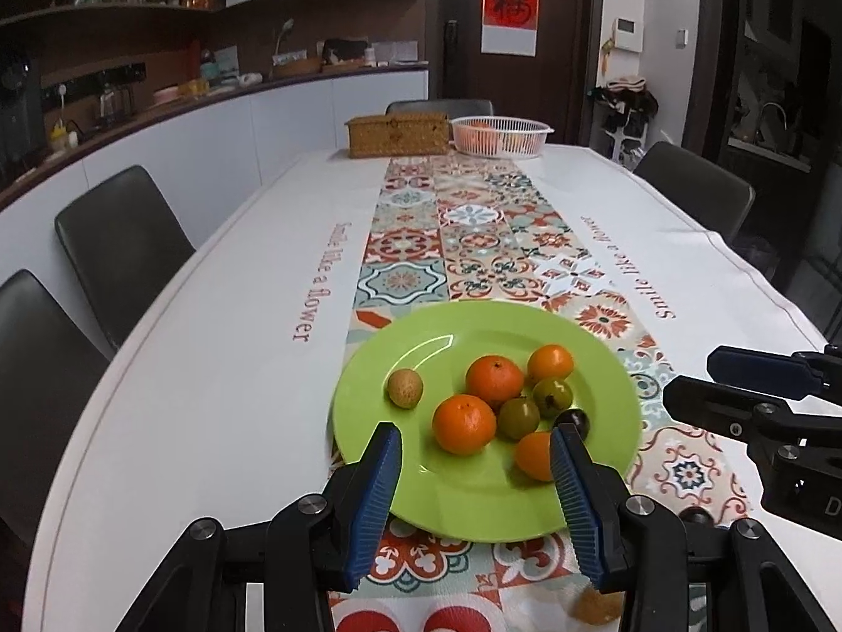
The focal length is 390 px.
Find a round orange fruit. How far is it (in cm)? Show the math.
Location: (464, 424)
Opposite edges: (431, 425), (495, 425)
Size in the image = 495 - 431 = 64 px
True size ~ 4.0 cm
Depth = focal length * true size / size in the image = 390 * 4.0 / 64 = 24.4 cm
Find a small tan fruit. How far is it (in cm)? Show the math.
Location: (405, 388)
Opposite edges: (404, 368), (404, 408)
Size in the image = 408 - 368 = 40 px
True size ~ 2.8 cm
Depth = focal length * true size / size in the image = 390 * 2.8 / 40 = 27.3 cm
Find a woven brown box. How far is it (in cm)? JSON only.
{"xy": [408, 132], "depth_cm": 85.0}
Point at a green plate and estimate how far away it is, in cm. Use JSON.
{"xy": [478, 498], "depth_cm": 21.5}
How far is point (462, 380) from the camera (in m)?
0.298
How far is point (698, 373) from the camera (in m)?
0.320
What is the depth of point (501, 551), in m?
0.198
